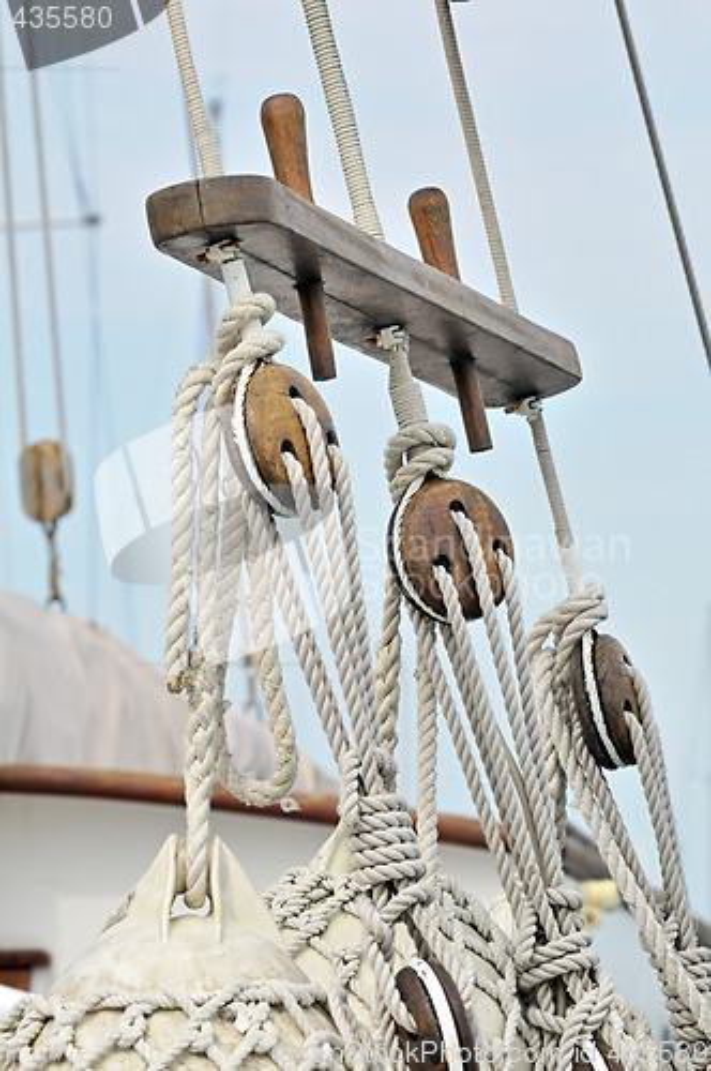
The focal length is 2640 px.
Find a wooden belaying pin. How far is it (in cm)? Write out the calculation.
Position in the image: (298, 180)
Edges: (279, 93), (324, 378)
Apparent size = sqrt((324 - 279)^2 + (378 - 93)^2) = 289 px
Physical size: about 36.9 cm
Distance from the camera = focal length * physical size / apparent size = 2640 * 36.9 / 289 = 337.1 cm
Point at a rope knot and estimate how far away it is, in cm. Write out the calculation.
Position in the image: (384, 842)
Edges: (373, 795), (395, 881)
Apparent size = sqrt((395 - 373)^2 + (881 - 795)^2) = 89 px
Physical size: about 10.2 cm
Distance from the camera = focal length * physical size / apparent size = 2640 * 10.2 / 89 = 302.6 cm
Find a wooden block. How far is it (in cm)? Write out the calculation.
Position in the image: (362, 283)
Edges: (157, 193), (577, 382)
Apparent size = sqrt((577 - 157)^2 + (382 - 193)^2) = 461 px
Physical size: about 59.6 cm
Distance from the camera = focal length * physical size / apparent size = 2640 * 59.6 / 461 = 341.3 cm
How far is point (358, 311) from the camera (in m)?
3.497
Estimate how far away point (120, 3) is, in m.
3.802
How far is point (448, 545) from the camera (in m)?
3.323
